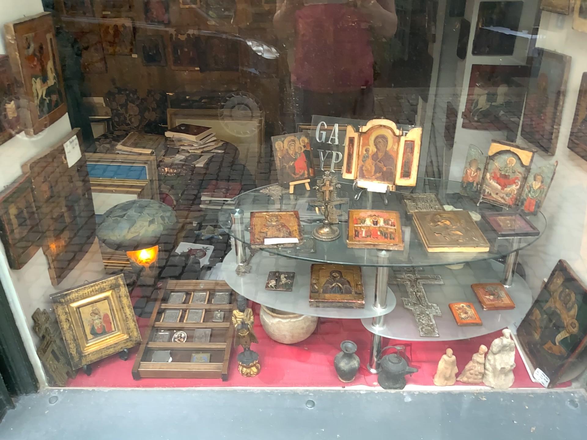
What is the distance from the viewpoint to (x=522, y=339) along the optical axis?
1413 mm

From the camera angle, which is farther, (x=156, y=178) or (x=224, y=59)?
(x=156, y=178)

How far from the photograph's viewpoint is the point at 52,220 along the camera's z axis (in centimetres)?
131

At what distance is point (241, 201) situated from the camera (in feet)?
4.53

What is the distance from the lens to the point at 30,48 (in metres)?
1.20

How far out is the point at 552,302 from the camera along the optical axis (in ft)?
4.44

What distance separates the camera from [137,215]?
1.45 meters

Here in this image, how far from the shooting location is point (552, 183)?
139cm

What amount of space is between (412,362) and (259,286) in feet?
1.60

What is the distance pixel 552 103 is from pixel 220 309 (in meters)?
1.10

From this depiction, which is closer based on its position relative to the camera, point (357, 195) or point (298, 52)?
point (298, 52)

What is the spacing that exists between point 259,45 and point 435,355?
1.01m

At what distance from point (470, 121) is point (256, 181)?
443 millimetres

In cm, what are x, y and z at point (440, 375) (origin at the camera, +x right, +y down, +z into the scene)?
(41, 43, 134)

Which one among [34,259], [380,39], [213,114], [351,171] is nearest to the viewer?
[380,39]

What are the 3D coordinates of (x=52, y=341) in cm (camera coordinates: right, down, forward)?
(-64, 33, 132)

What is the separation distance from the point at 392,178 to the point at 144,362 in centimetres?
88

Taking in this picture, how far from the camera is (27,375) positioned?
4.13ft

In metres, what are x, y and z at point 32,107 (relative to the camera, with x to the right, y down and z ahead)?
(-0.59, -0.26, 1.13)

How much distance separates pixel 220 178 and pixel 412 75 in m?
0.43

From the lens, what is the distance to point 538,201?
4.43ft

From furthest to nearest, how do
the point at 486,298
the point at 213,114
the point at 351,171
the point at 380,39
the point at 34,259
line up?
the point at 486,298
the point at 34,259
the point at 351,171
the point at 213,114
the point at 380,39

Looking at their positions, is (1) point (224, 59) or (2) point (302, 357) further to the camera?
(2) point (302, 357)
